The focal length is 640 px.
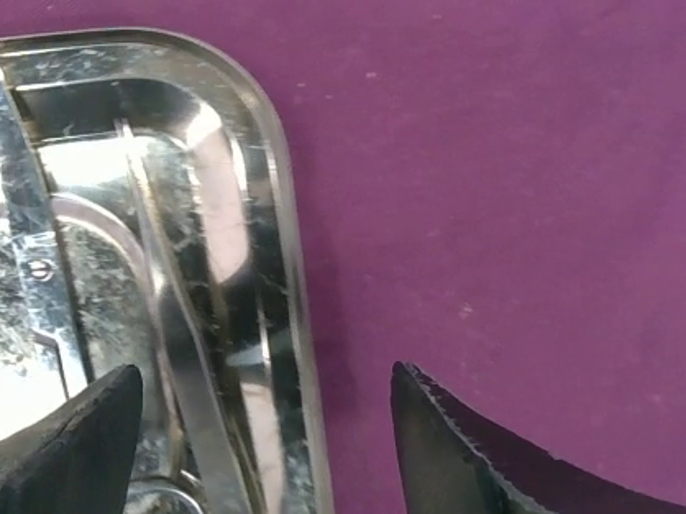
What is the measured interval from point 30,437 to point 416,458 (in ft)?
0.221

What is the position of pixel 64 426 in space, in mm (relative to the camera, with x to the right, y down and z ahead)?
(-46, 28, 101)

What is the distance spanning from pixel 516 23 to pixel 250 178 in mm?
79

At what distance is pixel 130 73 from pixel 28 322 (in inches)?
2.56

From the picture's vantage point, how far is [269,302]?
0.163 meters

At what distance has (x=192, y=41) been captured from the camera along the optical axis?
147mm

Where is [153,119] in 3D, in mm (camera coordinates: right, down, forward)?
(-45, -33, 150)

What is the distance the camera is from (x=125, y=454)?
0.416 ft

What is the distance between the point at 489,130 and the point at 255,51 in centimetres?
6.4

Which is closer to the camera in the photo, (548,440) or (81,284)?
(81,284)

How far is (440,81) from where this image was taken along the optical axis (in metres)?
0.165

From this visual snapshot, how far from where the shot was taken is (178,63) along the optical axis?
0.489ft

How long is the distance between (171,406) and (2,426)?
4.2 cm

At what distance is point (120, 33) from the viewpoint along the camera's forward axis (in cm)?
14.6

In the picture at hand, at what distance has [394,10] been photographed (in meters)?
0.159

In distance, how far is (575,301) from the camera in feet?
0.602

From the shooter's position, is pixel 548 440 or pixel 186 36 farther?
pixel 548 440

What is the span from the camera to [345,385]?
0.566 ft

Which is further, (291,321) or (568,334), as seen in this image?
(568,334)

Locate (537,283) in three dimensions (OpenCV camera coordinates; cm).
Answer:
(5.3, 0.7, 18.0)

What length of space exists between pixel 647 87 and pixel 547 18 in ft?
0.114
